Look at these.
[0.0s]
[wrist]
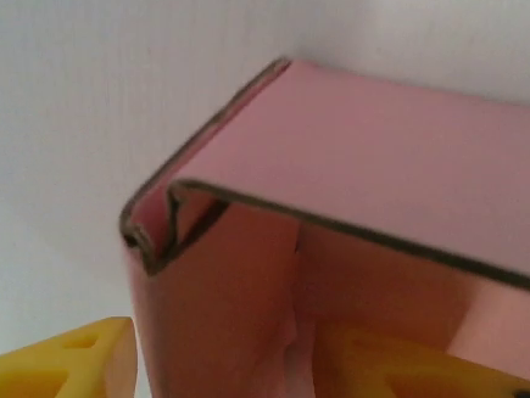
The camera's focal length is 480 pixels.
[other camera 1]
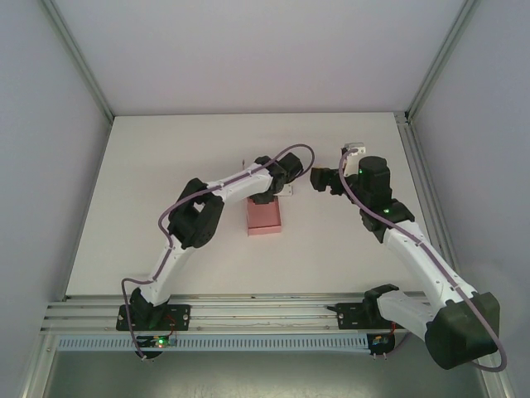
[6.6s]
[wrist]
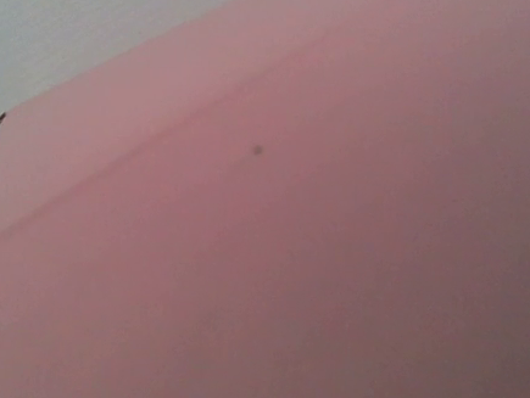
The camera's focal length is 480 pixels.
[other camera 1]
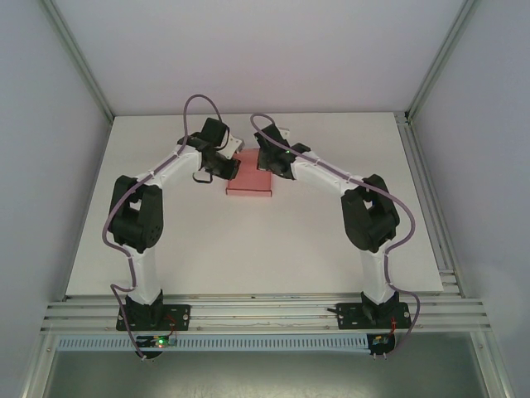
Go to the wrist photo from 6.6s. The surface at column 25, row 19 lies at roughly 6.2 inches from the camera.
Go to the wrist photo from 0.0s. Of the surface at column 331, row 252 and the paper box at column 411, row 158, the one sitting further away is the surface at column 331, row 252.
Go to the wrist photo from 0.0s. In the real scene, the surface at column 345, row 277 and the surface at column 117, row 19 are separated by 2.3 inches, point to point.
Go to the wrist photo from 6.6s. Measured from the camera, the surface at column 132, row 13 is 6.6 inches away.
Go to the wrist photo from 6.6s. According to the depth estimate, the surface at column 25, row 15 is 6.2 inches from the camera.
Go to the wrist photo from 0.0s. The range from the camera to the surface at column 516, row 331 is 3.2 inches.
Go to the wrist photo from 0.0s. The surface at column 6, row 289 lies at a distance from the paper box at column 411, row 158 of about 5.3 inches.
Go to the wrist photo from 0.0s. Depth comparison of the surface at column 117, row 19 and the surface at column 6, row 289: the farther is the surface at column 6, row 289.
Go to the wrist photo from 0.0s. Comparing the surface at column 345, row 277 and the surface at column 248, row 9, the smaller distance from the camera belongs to the surface at column 248, row 9.
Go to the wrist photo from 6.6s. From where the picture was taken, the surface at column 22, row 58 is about 6.2 inches away.
